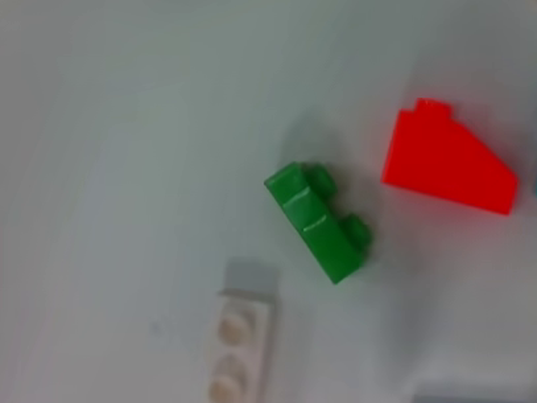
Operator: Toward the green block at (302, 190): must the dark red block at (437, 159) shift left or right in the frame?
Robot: Left
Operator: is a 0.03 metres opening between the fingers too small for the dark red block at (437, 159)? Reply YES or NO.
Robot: NO
